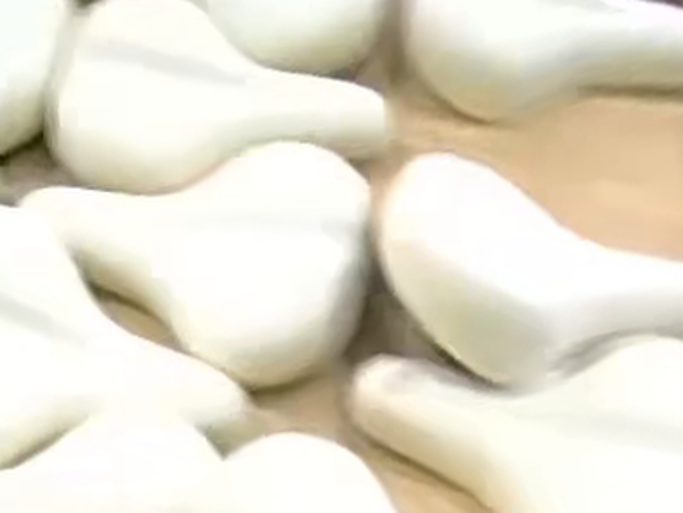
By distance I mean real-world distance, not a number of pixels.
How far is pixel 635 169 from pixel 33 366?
0.503m

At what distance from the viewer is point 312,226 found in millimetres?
1006

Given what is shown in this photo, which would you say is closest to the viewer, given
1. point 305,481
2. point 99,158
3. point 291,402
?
point 305,481

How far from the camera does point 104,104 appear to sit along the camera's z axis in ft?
3.675

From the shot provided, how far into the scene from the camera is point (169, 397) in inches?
36.23

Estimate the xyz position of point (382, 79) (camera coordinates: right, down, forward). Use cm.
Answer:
(3.4, -15.0, 122.5)

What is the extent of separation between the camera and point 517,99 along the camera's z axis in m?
1.165

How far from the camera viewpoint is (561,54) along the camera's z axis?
114.7cm

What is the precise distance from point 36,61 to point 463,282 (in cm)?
41.0

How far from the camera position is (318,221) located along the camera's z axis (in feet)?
3.311

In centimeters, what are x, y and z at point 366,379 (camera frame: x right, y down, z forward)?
(1.7, 8.4, 96.1)

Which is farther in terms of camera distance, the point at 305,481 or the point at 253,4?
the point at 253,4

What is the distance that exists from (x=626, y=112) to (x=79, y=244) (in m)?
0.443

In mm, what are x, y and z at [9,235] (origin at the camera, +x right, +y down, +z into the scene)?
(-238, -15, 1002)

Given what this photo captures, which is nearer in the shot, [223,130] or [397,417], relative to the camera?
[397,417]

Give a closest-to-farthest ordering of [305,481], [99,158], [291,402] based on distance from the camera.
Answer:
[305,481] → [291,402] → [99,158]

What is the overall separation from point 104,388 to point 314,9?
411 millimetres

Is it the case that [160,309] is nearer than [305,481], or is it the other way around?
[305,481]

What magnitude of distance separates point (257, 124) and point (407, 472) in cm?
32.6

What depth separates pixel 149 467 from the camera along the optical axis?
88.7cm

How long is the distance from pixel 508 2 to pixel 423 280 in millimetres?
303

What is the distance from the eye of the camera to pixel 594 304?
3.249 feet

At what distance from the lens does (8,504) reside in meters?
0.874
